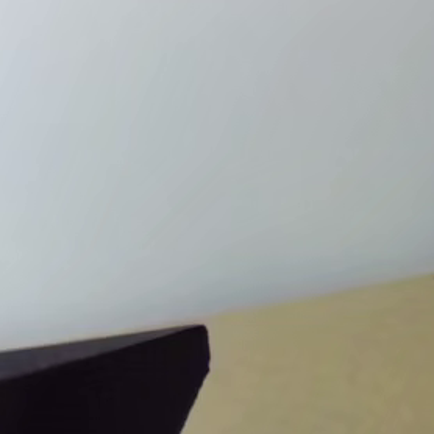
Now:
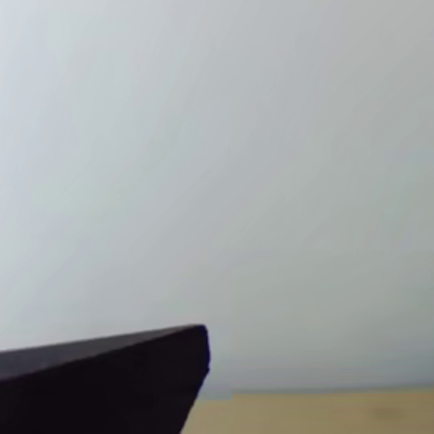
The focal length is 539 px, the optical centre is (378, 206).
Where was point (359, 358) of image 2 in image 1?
[141, 295]
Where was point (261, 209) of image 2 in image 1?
[37, 131]
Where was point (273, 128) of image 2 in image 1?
[51, 47]
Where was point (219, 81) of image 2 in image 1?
[7, 8]
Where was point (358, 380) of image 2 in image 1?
[143, 323]
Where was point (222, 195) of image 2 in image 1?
[2, 119]
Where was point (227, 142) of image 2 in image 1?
[9, 65]
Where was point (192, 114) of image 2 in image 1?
out of view
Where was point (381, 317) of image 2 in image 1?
[157, 243]
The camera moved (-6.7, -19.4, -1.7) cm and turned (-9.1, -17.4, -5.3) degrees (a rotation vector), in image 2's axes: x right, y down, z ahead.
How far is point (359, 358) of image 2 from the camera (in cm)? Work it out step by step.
Match in image 1: (141, 295)
Lens distortion: too large to triangulate
Depth ≈ 63.1 cm
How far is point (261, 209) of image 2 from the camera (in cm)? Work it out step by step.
Match in image 1: (37, 131)
Lens distortion: too large to triangulate
Depth ≈ 56.7 cm
